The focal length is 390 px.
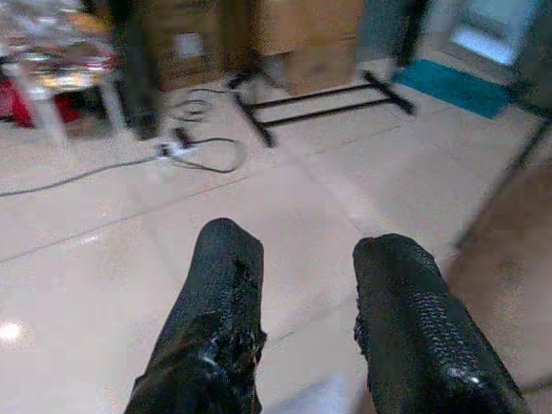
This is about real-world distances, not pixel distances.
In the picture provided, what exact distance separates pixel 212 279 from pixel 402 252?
0.040 m

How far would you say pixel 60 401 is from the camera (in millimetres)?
817

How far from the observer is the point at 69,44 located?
1.130m

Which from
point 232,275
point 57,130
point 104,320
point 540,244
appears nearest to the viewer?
point 232,275

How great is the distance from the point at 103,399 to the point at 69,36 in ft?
3.207

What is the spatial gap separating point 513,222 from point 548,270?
2.15 inches

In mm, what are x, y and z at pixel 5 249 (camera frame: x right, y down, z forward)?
(-745, 117, 1061)

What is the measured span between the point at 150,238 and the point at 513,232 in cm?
93.1

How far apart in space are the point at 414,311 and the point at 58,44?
4.354 feet

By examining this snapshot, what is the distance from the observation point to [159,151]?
1.297 metres

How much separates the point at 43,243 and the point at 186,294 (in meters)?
1.193

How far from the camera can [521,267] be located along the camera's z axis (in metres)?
0.375

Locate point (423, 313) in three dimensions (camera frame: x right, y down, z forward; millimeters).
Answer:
(25, 18, 64)

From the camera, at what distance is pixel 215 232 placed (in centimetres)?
9.2

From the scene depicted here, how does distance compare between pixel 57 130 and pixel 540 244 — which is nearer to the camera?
pixel 540 244

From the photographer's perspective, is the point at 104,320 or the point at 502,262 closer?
the point at 502,262

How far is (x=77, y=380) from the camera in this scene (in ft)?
2.773

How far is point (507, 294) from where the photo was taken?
381 millimetres

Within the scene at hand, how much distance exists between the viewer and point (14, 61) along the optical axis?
117.0cm

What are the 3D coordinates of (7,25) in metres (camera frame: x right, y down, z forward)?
(-0.804, -0.543, 1.163)

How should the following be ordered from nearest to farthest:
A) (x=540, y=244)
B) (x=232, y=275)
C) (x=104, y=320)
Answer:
(x=232, y=275), (x=540, y=244), (x=104, y=320)

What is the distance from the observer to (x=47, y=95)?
119.7cm

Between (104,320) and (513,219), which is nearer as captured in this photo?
(513,219)
